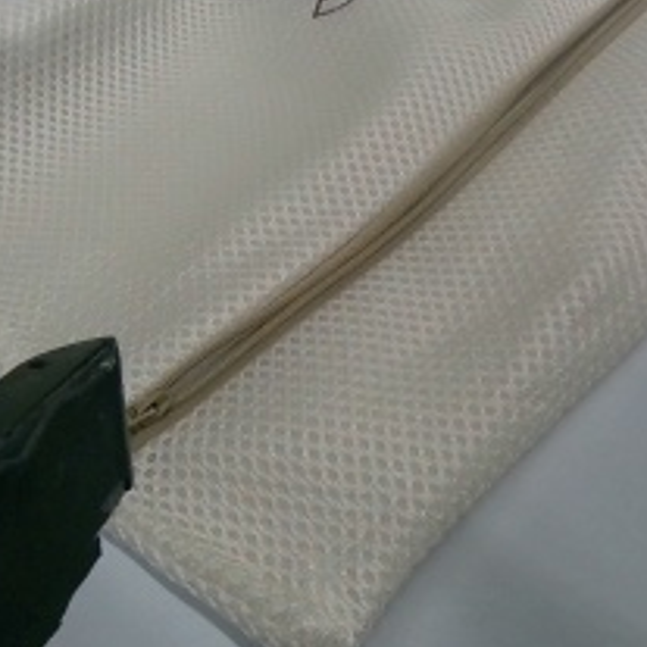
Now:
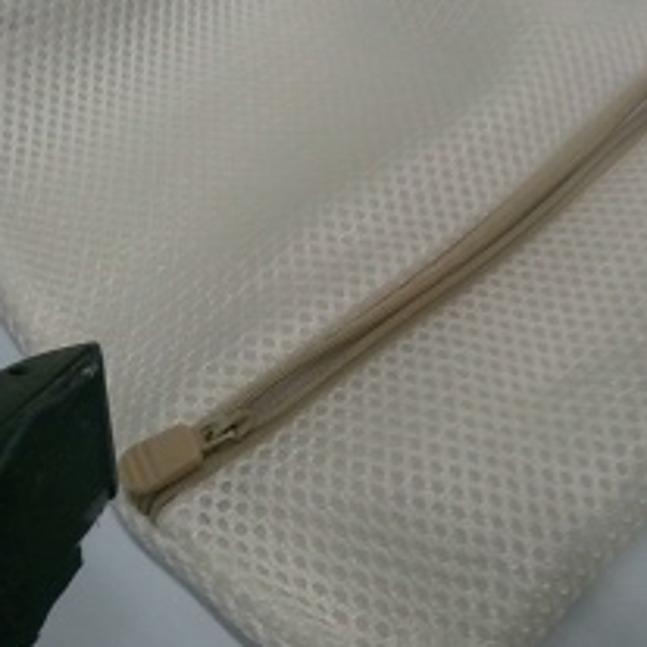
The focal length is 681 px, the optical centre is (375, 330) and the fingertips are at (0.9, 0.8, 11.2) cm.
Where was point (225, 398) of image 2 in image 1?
[148, 383]
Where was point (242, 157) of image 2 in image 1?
[167, 182]
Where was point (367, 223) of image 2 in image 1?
[272, 226]
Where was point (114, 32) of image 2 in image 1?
[51, 84]
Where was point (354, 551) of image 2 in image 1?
[261, 500]
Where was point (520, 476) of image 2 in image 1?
[402, 425]
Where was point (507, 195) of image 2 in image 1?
[397, 191]
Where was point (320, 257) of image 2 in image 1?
[232, 259]
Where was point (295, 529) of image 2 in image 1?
[210, 487]
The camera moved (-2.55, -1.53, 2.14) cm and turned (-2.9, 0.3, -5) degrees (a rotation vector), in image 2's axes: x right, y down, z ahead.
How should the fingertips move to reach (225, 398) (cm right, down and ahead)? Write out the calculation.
In image 1: (148, 383)
Lens distortion: small
Corrected for the turn = (148, 383) rotated by (2.9, -0.3, 5) degrees = (142, 328)
Shift in x = 142 - 225 = -83 px
Pixels from centre = 142 - 375 = -233 px
Depth = (focal length × move right - pixels from centre × move ahead) / shift = (681 × (-2.55) - (-233) × 2.14) / (-83) = (-1736.55 - (-498.62)) / (-83) = -1237.93 / (-83) = 14.9 cm
Right of the camera = (x - centre x) × depth / focal length = (225 - 375) × 14.9 / 681 = -3.3 cm
Down from the camera = (y - centre y) × depth / focal length = (398 - 330) × 14.9 / 681 = 1.5 cm
Offset = (right, down, depth) - fingertips = (-3.3, 1.5, 14.9) - (0.9, 0.8, 11.2) = (-4.2, 0.7, 3.7) cm
Is that point where the fingertips would close? no
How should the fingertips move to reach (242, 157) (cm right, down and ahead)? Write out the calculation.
In image 1: (167, 182)
Lens distortion: small
Corrected for the turn = (167, 182) rotated by (2.9, -0.3, 5) degrees = (176, 127)
Shift in x = 176 - 242 = -66 px
Pixels from centre = 176 - 375 = -199 px
Depth = (focal length × move right - pixels from centre × move ahead) / shift = (681 × (-2.55) - (-199) × 2.14) / (-66) = (-1736.55 - (-425.86)) / (-66) = -1310.69 / (-66) = 19.9 cm
Right of the camera = (x - centre x) × depth / focal length = (242 - 375) × 19.9 / 681 = -3.9 cm
Down from the camera = (y - centre y) × depth / focal length = (157 - 330) × 19.9 / 681 = -5.1 cm
Offset = (right, down, depth) - fingertips = (-3.9, -5.1, 19.9) - (0.9, 0.8, 11.2) = (-4.8, -5.9, 8.7) cm
Is that point where the fingertips would close? no
